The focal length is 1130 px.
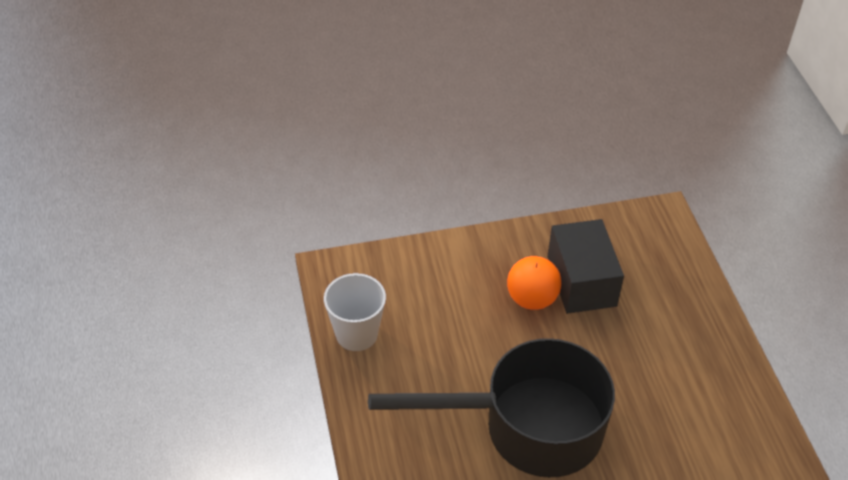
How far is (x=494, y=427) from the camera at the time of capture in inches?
61.00

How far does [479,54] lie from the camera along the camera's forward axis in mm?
3150

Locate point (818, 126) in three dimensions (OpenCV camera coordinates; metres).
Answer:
(1.039, -0.299, 2.970)

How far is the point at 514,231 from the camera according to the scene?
6.065 feet

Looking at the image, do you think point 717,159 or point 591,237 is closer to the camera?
point 591,237

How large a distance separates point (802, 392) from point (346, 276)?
4.021 feet

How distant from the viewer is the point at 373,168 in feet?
9.355

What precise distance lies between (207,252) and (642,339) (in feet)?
4.196

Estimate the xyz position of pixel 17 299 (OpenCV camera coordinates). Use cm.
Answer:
(-92.4, 13.5, 256.4)

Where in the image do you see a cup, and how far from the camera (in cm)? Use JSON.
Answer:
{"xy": [355, 305], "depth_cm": 170.7}

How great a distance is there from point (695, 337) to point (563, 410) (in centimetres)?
25.1

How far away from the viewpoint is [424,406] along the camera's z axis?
1.502m

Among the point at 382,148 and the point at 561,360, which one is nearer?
the point at 561,360

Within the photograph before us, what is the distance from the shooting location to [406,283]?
177.4 cm

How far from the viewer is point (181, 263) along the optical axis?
2.639 m

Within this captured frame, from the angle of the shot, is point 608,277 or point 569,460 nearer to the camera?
point 569,460

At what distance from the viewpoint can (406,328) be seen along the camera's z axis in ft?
5.631

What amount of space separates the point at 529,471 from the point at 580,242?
37.7 cm

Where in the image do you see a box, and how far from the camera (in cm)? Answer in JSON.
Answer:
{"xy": [585, 266], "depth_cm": 170.1}
